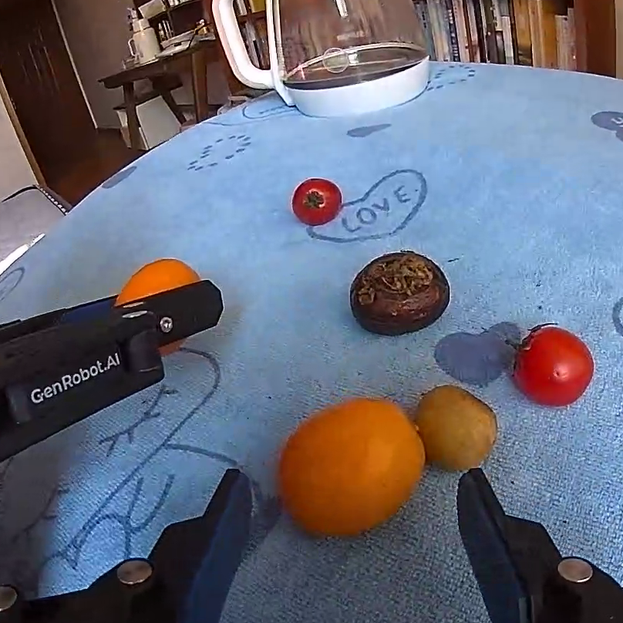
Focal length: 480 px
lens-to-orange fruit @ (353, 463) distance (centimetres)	12.3
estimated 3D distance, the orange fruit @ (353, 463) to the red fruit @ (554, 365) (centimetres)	7.5
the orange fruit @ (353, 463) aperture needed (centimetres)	4.2
